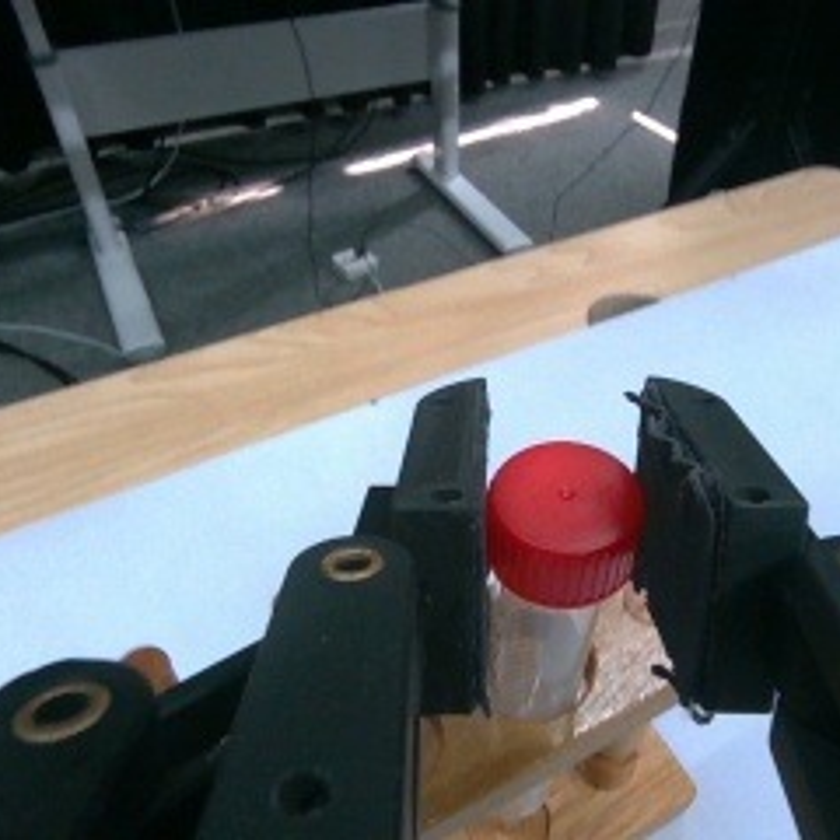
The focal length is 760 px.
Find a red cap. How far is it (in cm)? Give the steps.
Pixel: (561, 491)
Endpoints: (565, 442), (565, 607)
Size in the image = 607 - 442 = 165 px
Real size ≈ 2.0 cm
Distance = focal length · real size / size in the image = 760 · 2.0 / 165 = 9.2 cm
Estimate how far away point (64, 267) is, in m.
1.498
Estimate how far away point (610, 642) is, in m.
0.138
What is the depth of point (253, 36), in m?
1.401
